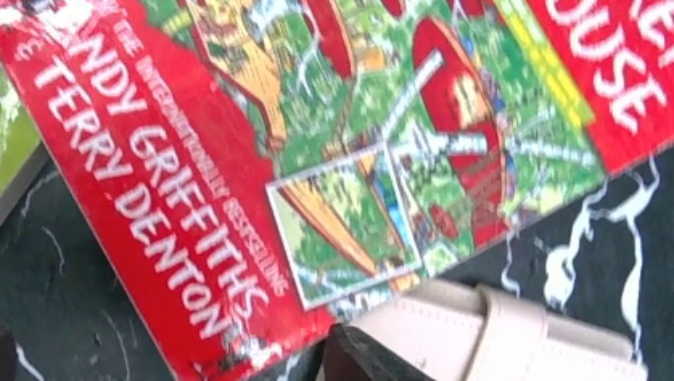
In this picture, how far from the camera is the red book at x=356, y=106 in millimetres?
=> 207 mm.
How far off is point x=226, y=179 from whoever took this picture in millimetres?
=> 194 mm.
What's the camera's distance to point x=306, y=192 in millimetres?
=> 203 mm.
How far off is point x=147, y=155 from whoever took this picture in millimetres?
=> 185 mm.
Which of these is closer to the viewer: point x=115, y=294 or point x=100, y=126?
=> Point x=100, y=126.
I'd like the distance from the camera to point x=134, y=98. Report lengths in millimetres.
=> 182 mm.
